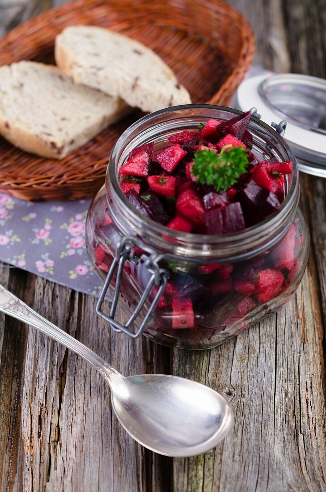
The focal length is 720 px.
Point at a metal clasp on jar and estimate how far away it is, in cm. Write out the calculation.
Pixel: (153, 281)
Edges: (124, 332), (141, 241)
Apparent size = sqrt((141 - 124)**2 + (332 - 241)**2) = 93 px
Real size ~ 4.2 cm
Distance from the camera = focal length * real size / apparent size = 720 * 4.2 / 93 = 32.5 cm
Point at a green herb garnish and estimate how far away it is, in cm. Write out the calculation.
Pixel: (220, 167)
Edges: (191, 173), (248, 160)
Apparent size = sqrt((248 - 191)**2 + (173 - 160)**2) = 58 px
Real size ~ 2.7 cm
Distance from the camera = focal length * real size / apparent size = 720 * 2.7 / 58 = 33.5 cm
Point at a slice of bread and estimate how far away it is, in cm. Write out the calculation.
Pixel: (118, 68)
Edges: (55, 38), (190, 102)
Apparent size = sqrt((190 - 55)**2 + (102 - 38)**2) = 149 px
Real size ~ 10.3 cm
Distance from the camera = focal length * real size / apparent size = 720 * 10.3 / 149 = 49.8 cm
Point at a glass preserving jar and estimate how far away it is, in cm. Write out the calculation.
Pixel: (193, 260)
Edges: (107, 180), (274, 311)
Apparent size = sqrt((274 - 107)**2 + (311 - 180)**2) = 212 px
Real size ~ 10.4 cm
Distance from the camera = focal length * real size / apparent size = 720 * 10.4 / 212 = 35.3 cm
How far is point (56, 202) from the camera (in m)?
0.468
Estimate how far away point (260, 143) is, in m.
0.382
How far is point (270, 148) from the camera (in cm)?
37.8
